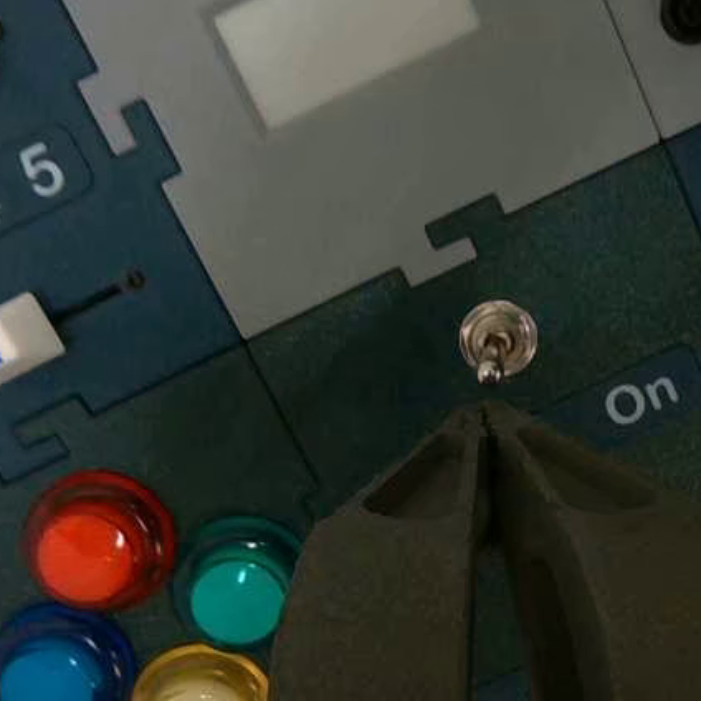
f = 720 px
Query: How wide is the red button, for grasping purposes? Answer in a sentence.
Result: It's about 3.0 centimeters across.
